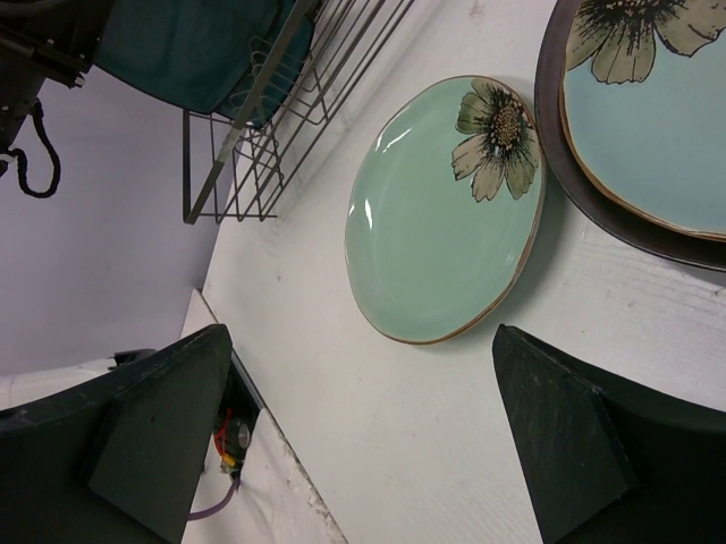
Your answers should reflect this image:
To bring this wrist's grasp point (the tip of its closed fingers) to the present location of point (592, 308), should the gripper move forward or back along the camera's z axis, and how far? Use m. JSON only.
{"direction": "forward", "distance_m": 0.086}

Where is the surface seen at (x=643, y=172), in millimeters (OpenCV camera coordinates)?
(131, -45, 203)

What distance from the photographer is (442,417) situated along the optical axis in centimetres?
30.6

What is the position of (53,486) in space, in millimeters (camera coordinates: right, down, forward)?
(-45, 32, 65)

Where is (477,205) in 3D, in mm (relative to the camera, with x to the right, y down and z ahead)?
(81, -44, 308)

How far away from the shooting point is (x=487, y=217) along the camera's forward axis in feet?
0.98

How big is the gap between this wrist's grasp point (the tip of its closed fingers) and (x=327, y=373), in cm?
29.4

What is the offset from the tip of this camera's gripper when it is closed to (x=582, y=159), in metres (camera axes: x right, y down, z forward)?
(0.111, -0.076, 0.071)

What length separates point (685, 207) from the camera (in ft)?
0.61

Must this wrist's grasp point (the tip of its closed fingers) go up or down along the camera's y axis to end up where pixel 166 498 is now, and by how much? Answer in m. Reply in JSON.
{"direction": "down", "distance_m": 0.031}

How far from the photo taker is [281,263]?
0.56m

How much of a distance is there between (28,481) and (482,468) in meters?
0.26

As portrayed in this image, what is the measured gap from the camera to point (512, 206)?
27.9 centimetres

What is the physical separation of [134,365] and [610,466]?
10.1cm

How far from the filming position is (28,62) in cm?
41.7

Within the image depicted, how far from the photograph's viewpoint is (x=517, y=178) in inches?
10.87

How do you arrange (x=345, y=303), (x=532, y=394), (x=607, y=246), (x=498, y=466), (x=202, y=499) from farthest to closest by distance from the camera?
(x=202, y=499)
(x=345, y=303)
(x=498, y=466)
(x=607, y=246)
(x=532, y=394)

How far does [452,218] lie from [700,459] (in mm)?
279

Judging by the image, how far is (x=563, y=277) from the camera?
25.2 cm

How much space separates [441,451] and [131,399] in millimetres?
257

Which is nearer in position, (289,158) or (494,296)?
(494,296)

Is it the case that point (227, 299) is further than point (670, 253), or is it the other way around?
point (227, 299)

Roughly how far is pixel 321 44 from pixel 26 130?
447mm

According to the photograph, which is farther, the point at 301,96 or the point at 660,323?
the point at 301,96

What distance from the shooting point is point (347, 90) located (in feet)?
1.60

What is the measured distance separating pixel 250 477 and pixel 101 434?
19.96 inches

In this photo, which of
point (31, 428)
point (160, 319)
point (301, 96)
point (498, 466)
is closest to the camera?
point (31, 428)
